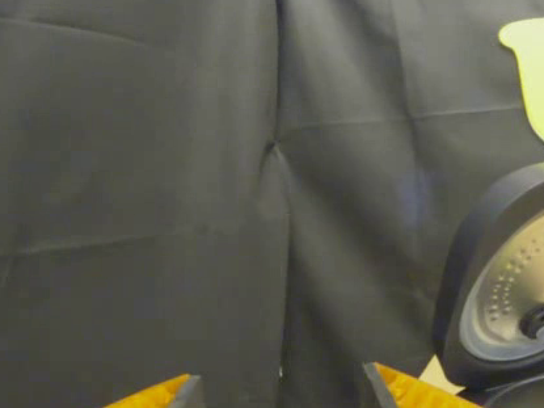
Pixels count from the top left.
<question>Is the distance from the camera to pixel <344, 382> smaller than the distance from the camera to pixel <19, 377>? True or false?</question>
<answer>False</answer>
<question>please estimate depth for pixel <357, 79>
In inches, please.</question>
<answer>35.5</answer>
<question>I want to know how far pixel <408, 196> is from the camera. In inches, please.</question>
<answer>34.7</answer>
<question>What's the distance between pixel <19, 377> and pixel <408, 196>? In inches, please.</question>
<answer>33.1</answer>
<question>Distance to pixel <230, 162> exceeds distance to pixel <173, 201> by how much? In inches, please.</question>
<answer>4.5</answer>
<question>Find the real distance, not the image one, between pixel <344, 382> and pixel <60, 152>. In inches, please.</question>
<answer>36.5</answer>
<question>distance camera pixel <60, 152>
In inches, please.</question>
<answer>22.9</answer>
